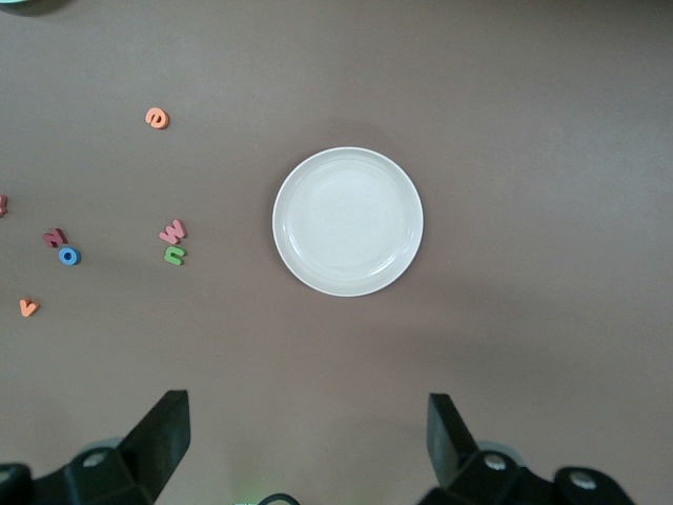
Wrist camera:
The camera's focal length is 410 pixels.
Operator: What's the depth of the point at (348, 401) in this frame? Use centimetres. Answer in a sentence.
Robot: The point at (348, 401) lies at roughly 61.7 cm from the camera.
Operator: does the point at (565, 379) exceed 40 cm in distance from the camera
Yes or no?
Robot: yes
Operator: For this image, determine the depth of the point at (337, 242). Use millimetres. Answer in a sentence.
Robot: The depth of the point at (337, 242) is 563 mm.
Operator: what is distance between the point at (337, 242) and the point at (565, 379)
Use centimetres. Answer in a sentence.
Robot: The point at (337, 242) and the point at (565, 379) are 39.8 cm apart.
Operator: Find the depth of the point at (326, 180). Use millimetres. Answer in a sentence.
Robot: Looking through the camera, the point at (326, 180) is about 544 mm away.
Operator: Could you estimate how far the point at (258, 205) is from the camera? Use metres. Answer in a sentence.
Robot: The z-distance from the camera to the point at (258, 205) is 0.559 m.
